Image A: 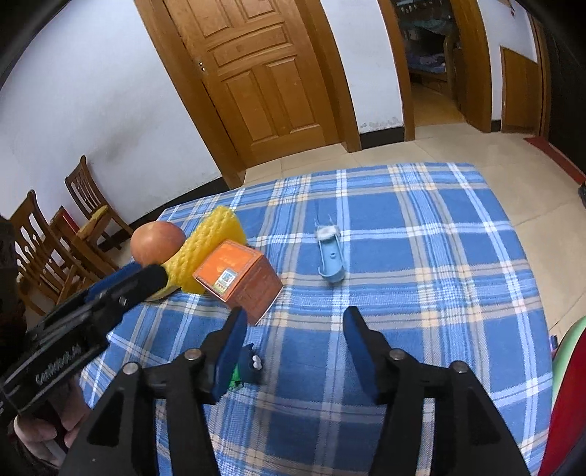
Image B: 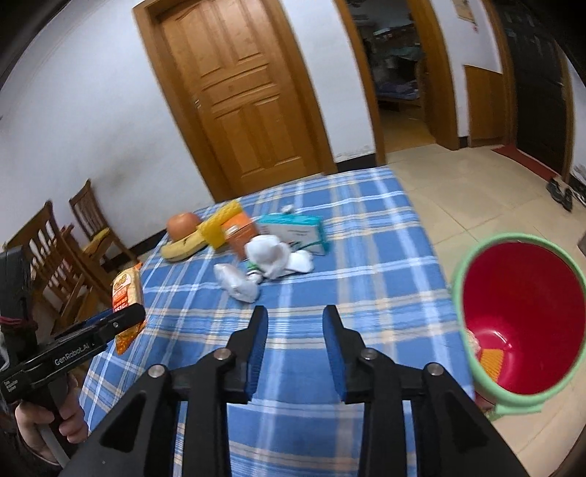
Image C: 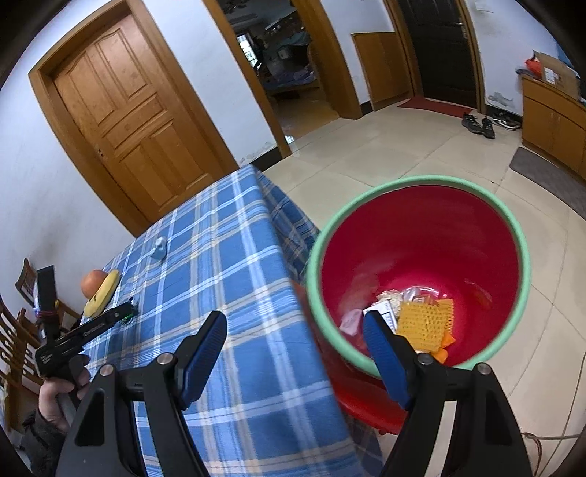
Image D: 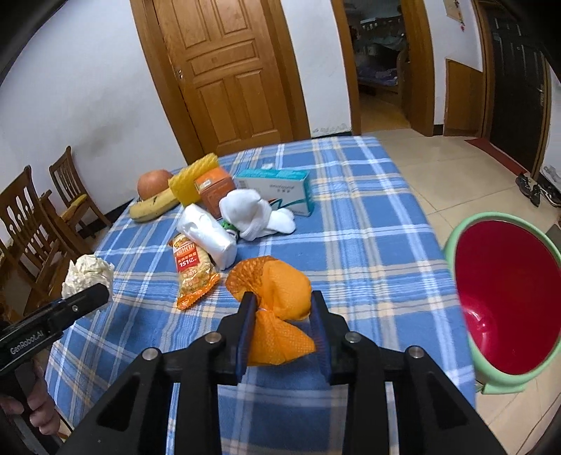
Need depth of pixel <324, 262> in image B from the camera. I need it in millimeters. Depth: 276 mm.
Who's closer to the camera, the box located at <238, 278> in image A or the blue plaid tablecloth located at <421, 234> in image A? I'd say the box.
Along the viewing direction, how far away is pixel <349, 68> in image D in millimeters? Estimated at 1136 mm.
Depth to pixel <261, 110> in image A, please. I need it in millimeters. It's 1353 mm away.
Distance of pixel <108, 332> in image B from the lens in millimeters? The depth is 129 mm.
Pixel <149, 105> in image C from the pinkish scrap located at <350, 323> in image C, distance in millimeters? The distance is about 1867 mm.
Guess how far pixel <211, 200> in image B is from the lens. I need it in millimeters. 1648 mm.
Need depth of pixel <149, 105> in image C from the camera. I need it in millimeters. 1133 mm, roughly.
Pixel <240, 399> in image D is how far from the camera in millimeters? That's 125 mm.
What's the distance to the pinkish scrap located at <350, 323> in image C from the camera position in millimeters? Roughly 354 mm from the viewpoint.
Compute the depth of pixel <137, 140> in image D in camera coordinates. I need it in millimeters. Roughly 1232 mm.
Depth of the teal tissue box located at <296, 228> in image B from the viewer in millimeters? About 271 mm from the camera.
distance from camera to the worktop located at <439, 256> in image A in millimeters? Roughly 160 mm.
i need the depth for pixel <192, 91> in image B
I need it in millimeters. It's 1276 mm away.
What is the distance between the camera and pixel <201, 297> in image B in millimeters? The camera is 298 mm from pixel <201, 297> in image B.
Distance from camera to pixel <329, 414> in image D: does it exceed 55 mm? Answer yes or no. Yes
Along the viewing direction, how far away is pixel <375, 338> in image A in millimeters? Its depth is about 86 mm.
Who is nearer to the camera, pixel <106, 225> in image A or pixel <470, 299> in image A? Pixel <470, 299> in image A, I think.
